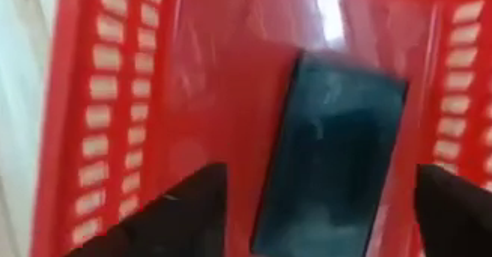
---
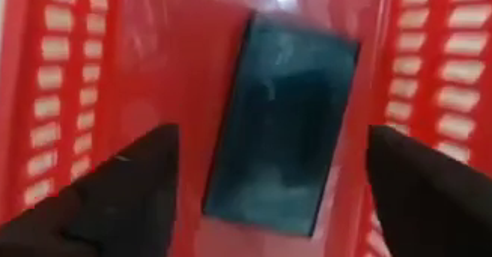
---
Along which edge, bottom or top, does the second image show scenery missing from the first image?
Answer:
bottom
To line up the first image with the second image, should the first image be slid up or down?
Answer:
up
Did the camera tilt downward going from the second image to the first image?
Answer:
no
